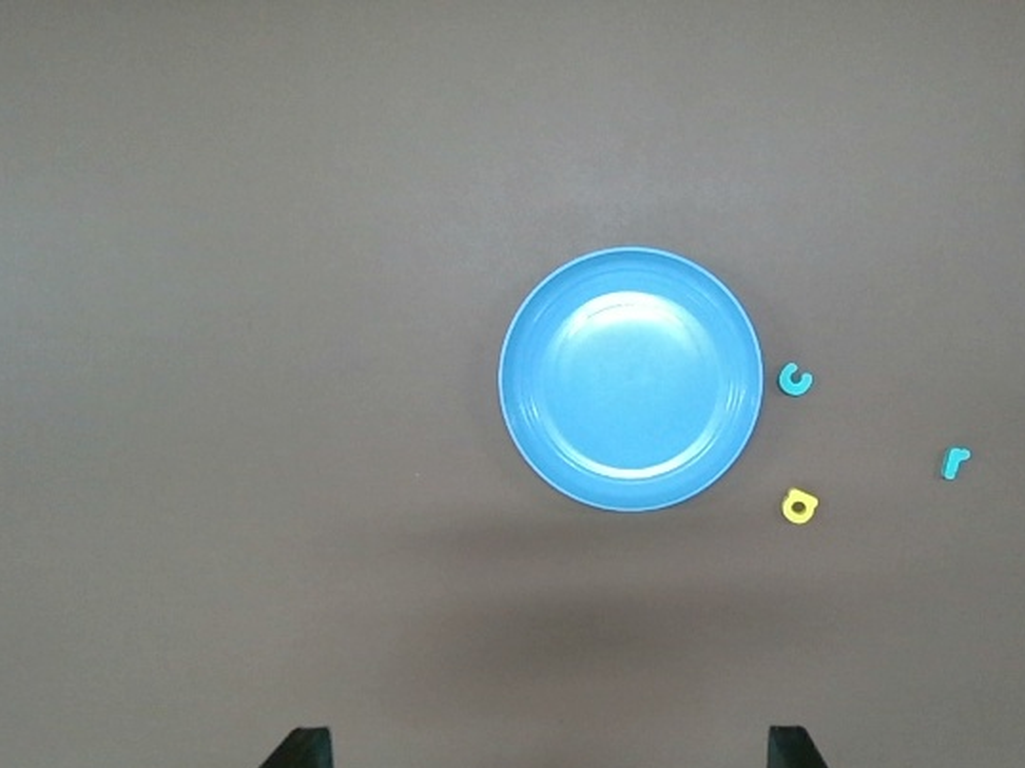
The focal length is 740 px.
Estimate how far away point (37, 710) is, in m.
0.645
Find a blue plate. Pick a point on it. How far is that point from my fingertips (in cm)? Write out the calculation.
Where the fingertips would meet: at (553, 743), depth ≈ 16.4 cm
Blue plate: at (628, 360), depth ≈ 57.2 cm
Ahead = object depth - fingertip depth = 57.2 - 16.4 = 40.8 cm
Right of the fingertips ≈ 3.3 cm
Down from the fingertips ≈ -14.3 cm
Distance = √(ahead² + right² + down²) = √(40.8² + 3.3² + (-14.3)²) = 43.4 cm
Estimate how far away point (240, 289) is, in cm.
57.6
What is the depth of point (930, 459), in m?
0.581
